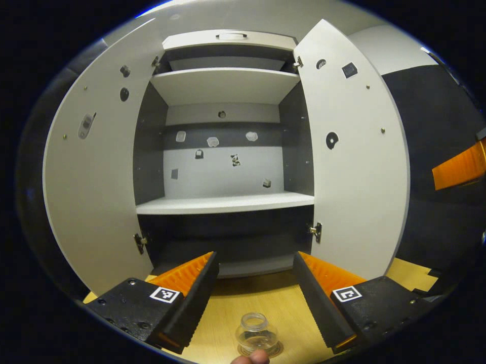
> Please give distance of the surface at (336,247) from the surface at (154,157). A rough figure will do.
About 61 cm
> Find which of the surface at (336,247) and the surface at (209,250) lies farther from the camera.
The surface at (209,250)
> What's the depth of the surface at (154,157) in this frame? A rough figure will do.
About 50 cm
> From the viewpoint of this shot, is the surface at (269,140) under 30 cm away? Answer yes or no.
No
